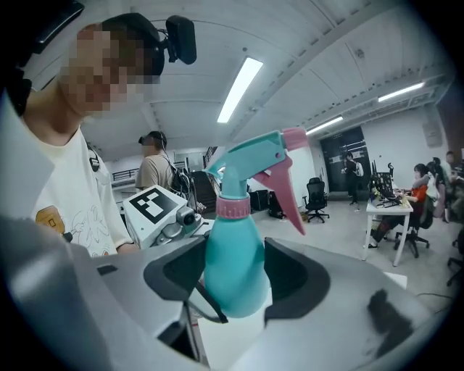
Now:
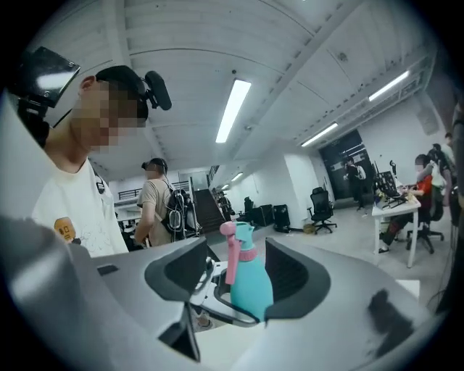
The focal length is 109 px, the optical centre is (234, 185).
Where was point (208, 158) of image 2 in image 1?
[207, 138]
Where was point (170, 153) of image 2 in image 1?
[168, 131]
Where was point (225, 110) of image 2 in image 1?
[232, 88]
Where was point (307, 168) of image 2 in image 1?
[306, 157]
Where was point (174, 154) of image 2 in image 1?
[171, 133]
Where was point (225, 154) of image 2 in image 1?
[225, 135]
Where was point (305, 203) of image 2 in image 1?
[301, 192]
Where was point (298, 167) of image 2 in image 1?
[297, 156]
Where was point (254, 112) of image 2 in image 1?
[259, 94]
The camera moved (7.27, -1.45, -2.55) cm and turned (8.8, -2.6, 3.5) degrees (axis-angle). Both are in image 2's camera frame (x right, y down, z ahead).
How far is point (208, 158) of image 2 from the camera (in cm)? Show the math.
Match in image 1: (207, 138)
Lens distortion: small
Corrected for the turn = (207, 138) rotated by (-8.8, 2.6, -3.5) degrees = (211, 159)
Shift in x = 211 − 208 = 3 px, too small to triangulate
Depth by eye ≈ 341.6 cm
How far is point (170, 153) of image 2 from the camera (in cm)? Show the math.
Match in image 1: (168, 131)
Lens distortion: too large to triangulate
Depth by eye ≈ 257.3 cm
